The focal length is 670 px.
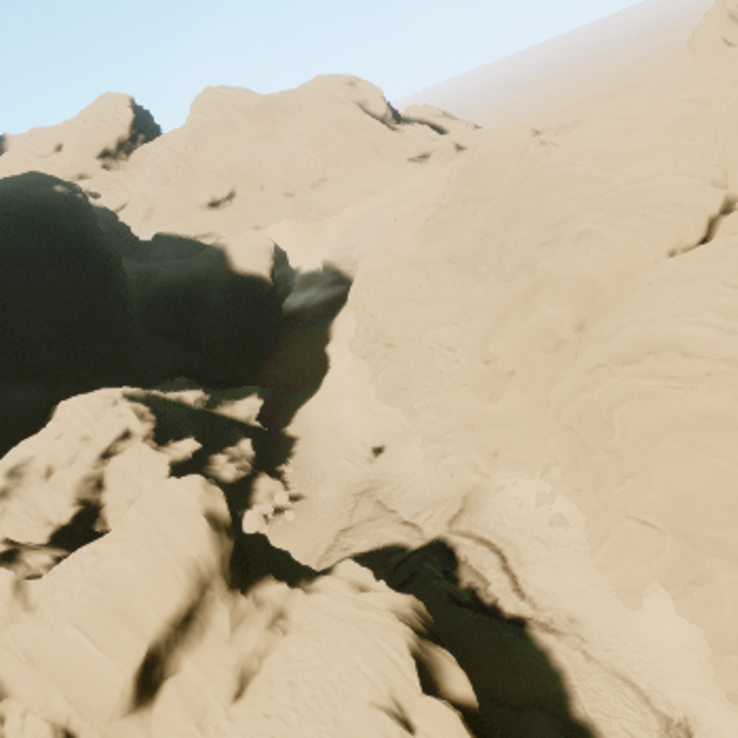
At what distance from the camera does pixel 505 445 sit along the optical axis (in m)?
40.2

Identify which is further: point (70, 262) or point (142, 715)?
point (70, 262)

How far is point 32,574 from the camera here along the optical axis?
39837 mm

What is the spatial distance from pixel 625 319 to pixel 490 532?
13.6 m

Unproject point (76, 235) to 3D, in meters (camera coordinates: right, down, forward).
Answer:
(-25.82, -11.85, 55.89)

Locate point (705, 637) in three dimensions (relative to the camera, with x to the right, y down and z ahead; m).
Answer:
(11.47, 9.10, 26.58)

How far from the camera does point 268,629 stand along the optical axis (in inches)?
1001

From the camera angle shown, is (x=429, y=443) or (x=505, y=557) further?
(x=429, y=443)

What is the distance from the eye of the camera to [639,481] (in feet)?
94.2

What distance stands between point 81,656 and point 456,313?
102 ft

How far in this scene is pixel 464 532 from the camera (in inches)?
1478

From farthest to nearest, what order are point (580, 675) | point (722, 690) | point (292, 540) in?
point (292, 540) > point (580, 675) > point (722, 690)

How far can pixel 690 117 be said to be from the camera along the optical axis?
1614 inches

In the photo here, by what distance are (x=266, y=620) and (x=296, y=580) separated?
9.05 feet

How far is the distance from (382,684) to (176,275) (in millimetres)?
53340

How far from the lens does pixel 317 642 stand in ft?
79.7

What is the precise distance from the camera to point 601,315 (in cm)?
3188

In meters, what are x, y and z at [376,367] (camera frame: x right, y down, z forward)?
(0.34, -0.36, 55.10)

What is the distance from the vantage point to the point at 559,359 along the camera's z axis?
118 ft

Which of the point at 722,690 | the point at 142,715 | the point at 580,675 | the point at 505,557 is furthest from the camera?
the point at 505,557

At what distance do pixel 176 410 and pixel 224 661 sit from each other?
27.3m

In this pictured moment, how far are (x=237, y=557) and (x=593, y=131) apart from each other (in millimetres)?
35773

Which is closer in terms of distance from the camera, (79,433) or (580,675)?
(580,675)
